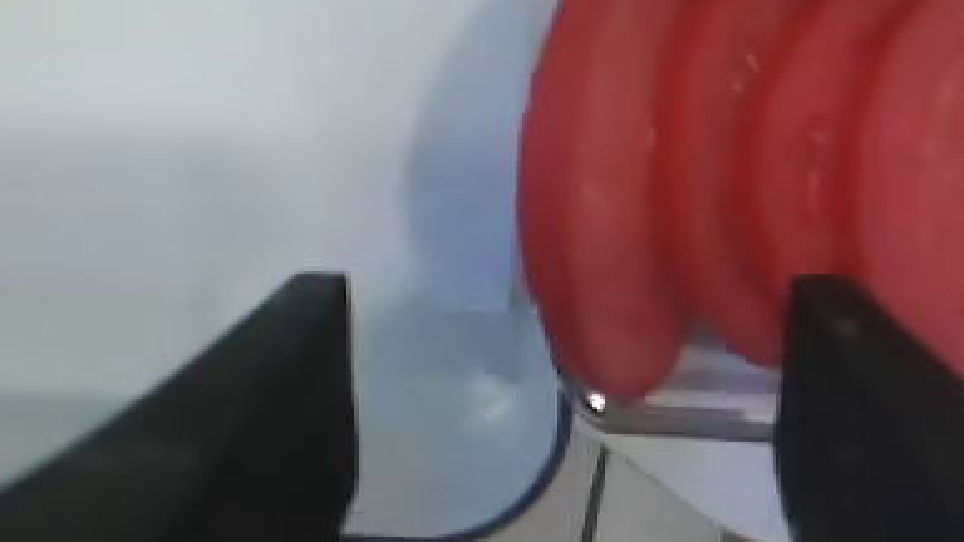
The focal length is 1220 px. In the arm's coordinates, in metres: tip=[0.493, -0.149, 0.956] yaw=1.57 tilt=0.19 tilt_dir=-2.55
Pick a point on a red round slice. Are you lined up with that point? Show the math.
Red round slice: at (734, 28)
Spot straight below the gripper: (610, 252)
Gap right in the image ~ 0.018 m
Gap up in the image ~ 0.029 m
Image right, in the arm's axes = (cos(yaw), sin(yaw)) = (cos(1.57), sin(1.57)) = (0.001, 1.000)
Image up, in the arm's axes = (-sin(yaw), cos(yaw)) = (-1.000, 0.001)
Move = gap right * image right + gap up * image up = 0.018 * (0.001, 1.000) + 0.029 * (-1.000, 0.001) = (-0.029, 0.018) m
Goal = tip + move = (0.493, -0.149) + (-0.029, 0.018) = (0.464, -0.131) m
Length of the move = sqrt((-0.029)**2 + 0.018**2) = 0.034 m
Lined up (within 0.02 m)? 0.034 >= 0.02, so no
